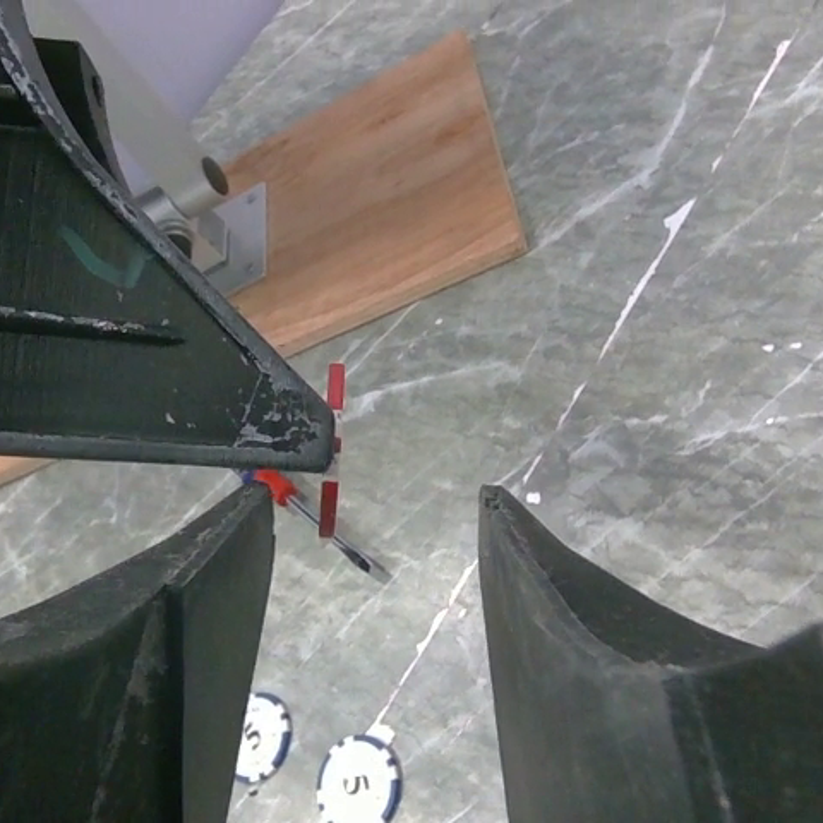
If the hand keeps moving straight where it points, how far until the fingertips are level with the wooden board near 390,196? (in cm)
around 33.4 centimeters
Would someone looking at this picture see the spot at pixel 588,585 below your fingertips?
yes
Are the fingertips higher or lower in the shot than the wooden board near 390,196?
lower
